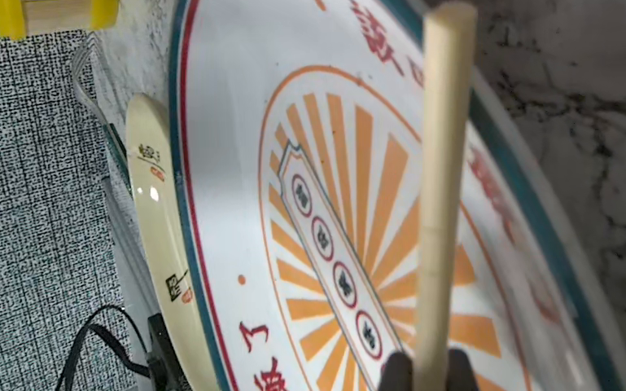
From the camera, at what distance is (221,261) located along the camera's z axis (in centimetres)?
23.3

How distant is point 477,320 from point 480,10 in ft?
0.19

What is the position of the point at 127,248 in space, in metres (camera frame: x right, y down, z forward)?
(-0.179, 0.042, 0.628)

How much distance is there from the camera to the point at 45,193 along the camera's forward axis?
68.1 centimetres

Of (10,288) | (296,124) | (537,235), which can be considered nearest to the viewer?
(537,235)

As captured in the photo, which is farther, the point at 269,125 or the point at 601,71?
the point at 269,125

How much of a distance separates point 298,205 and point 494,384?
0.09 meters

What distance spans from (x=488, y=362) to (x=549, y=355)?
0.03 m

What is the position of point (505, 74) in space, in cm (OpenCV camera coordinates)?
(3.4, -2.0, 9.1)

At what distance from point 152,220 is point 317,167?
23.8cm

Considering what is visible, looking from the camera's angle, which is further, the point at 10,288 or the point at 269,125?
the point at 10,288

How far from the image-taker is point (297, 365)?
0.708 feet

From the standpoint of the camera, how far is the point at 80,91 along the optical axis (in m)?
0.65

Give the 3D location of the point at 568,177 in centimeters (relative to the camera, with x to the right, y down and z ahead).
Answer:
(4.2, -0.2, 8.5)

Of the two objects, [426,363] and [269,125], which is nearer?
[426,363]

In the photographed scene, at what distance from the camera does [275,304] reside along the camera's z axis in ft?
0.72

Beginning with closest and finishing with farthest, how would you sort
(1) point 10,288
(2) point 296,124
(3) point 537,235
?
(3) point 537,235 < (2) point 296,124 < (1) point 10,288

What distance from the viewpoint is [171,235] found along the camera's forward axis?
365mm

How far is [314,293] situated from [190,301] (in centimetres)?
19.0

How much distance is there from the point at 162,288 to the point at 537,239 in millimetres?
340

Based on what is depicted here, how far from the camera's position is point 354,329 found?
6.61 inches

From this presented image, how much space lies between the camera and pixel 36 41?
60.5cm

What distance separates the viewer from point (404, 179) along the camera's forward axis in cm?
12.1
